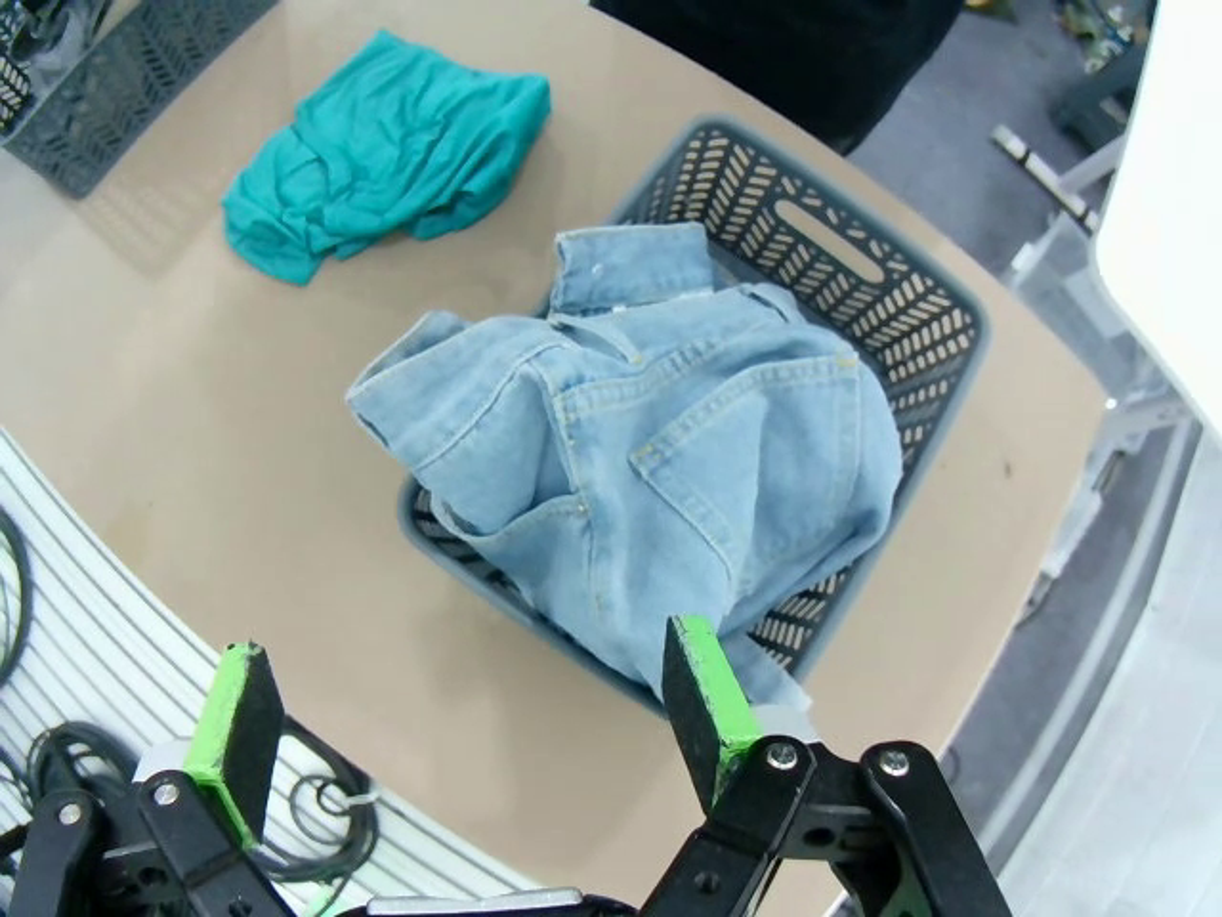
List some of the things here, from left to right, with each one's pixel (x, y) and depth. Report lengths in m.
1. gray plastic basket: [73, 134]; 0.390 m
2. teal cloth: [422, 144]; 0.451 m
3. light blue denim jeans: [663, 442]; 0.310 m
4. gray plastic basket: [766, 216]; 0.427 m

